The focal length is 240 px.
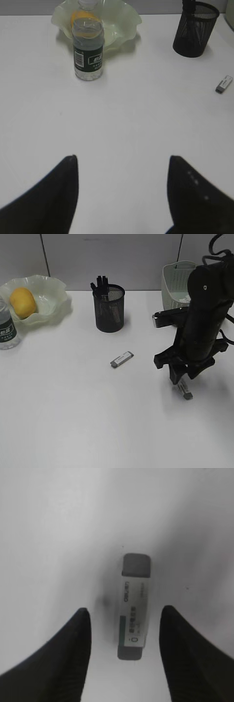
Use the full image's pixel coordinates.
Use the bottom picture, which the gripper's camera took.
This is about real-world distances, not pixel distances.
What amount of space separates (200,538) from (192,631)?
0.055m

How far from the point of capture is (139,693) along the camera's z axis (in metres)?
0.169

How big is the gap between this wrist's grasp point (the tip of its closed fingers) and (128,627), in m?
0.016

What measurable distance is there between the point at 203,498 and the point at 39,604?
0.108m

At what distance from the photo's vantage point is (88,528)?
12.6cm

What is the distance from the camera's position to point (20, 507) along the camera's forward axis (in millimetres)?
123

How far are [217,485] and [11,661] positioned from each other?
161 millimetres

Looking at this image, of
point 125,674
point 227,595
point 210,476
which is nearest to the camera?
point 210,476

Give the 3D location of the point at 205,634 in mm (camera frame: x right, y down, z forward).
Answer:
(55, 31, 147)

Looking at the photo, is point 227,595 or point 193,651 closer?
point 193,651

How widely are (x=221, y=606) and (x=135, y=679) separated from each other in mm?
75

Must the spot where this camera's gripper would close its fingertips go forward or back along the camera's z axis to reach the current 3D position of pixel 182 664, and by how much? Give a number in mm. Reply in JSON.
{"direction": "back", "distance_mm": 37}

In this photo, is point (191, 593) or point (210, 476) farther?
point (191, 593)

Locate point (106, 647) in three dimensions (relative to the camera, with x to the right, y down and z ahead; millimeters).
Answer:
(-7, 40, 155)

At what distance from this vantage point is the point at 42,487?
11.9 centimetres

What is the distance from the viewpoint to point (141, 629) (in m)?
0.138

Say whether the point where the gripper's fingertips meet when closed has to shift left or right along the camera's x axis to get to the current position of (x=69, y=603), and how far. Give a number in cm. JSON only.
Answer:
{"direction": "left", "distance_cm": 3.3}

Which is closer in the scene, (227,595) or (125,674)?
(227,595)

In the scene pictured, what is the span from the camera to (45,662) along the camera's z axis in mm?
76

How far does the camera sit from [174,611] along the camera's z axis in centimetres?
11.2

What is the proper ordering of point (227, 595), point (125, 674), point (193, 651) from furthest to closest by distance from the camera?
point (125, 674) → point (227, 595) → point (193, 651)

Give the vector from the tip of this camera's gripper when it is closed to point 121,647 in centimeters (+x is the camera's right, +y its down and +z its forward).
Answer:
(-0.2, 1.6, 2.1)

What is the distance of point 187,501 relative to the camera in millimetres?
117

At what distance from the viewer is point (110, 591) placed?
13.9cm

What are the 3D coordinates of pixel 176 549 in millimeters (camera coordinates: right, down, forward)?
(32, -19, 127)

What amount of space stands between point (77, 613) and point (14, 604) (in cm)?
5.5

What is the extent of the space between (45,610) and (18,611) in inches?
0.64
